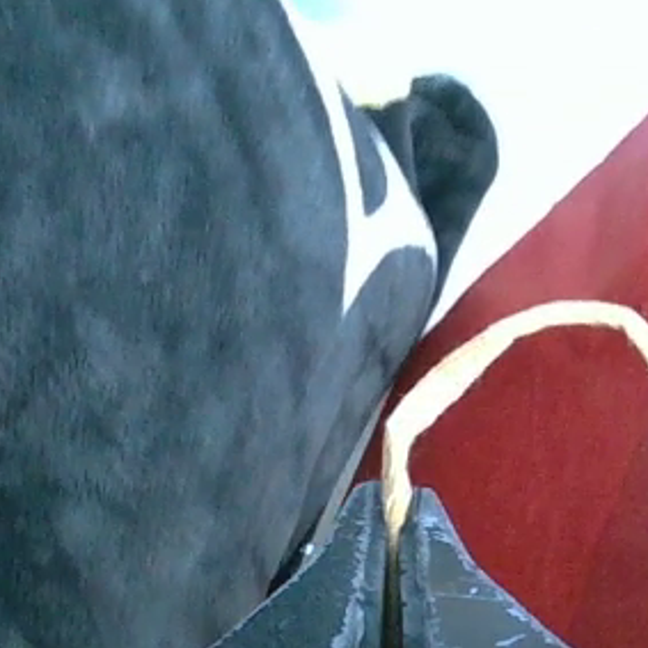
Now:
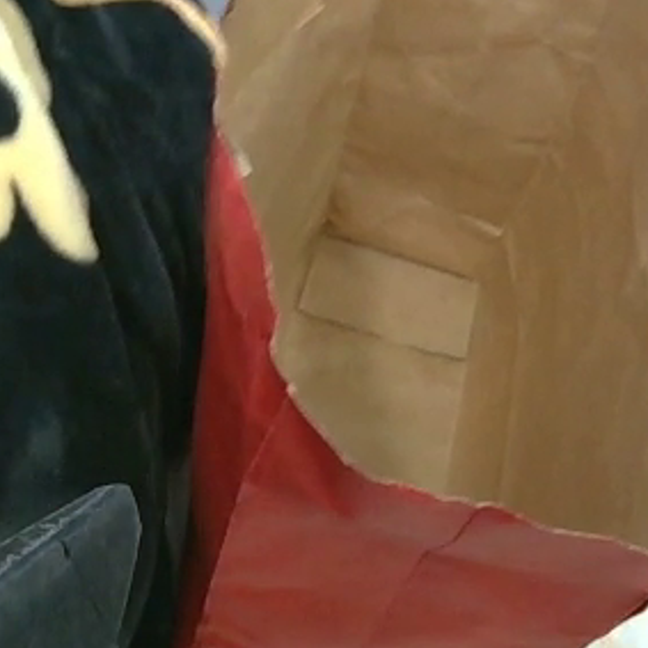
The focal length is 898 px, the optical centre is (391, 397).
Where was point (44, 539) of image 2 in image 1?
on the gripper
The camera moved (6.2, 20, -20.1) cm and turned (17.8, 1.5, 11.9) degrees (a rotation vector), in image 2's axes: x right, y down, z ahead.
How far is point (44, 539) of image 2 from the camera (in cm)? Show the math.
Match in image 1: it moves with the camera, so can't triangulate
Depth ≈ 11.9 cm
